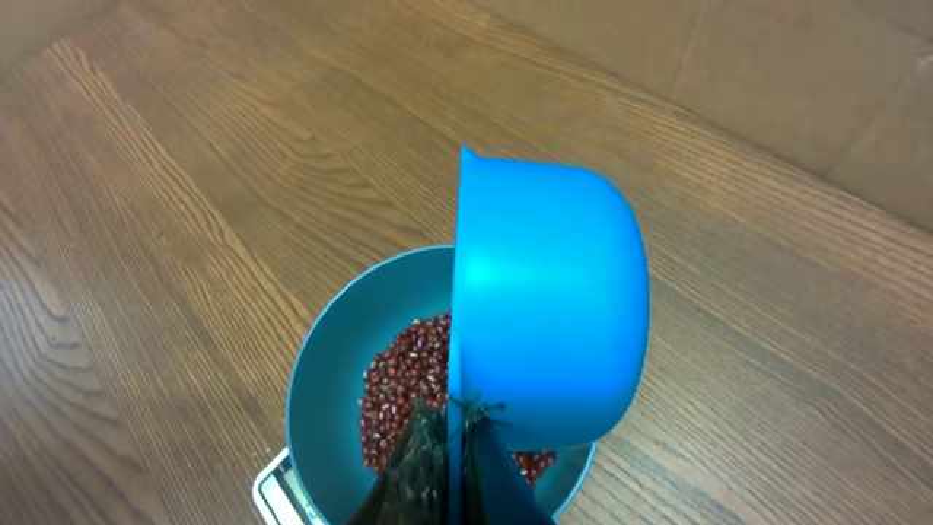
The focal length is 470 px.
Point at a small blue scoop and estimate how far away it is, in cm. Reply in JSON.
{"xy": [548, 340], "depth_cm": 10.0}
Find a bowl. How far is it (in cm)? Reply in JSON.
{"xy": [400, 292], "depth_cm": 31.0}
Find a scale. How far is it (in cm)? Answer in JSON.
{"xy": [280, 500], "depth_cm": 31.5}
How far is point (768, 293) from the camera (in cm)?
34.7
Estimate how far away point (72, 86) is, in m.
0.616
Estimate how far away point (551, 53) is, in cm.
50.7
